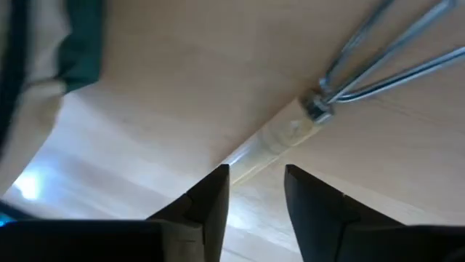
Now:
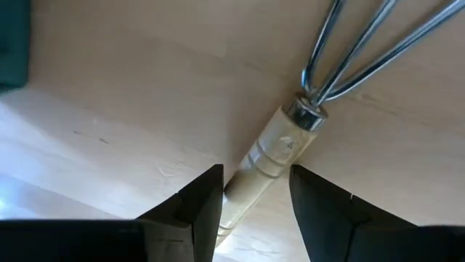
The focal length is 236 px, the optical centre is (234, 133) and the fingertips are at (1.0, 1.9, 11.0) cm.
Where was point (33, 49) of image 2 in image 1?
[105, 53]
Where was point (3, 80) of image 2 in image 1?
[81, 75]
